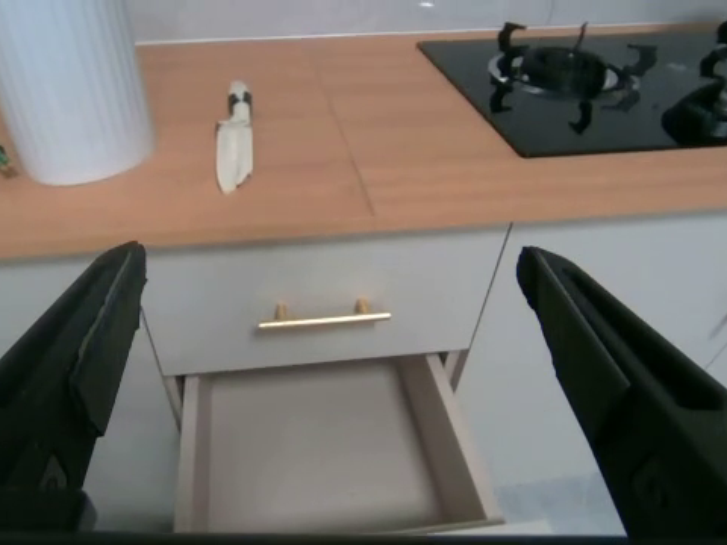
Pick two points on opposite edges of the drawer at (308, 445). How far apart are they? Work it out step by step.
Physical size: about 29.6 cm
Edges: (180, 449), (471, 442)
Size in pixels = sqrt((471 - 180)^2 + (449 - 442)^2) = 291 px
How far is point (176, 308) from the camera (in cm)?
46.6
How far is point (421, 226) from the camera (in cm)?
41.1
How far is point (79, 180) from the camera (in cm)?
44.8
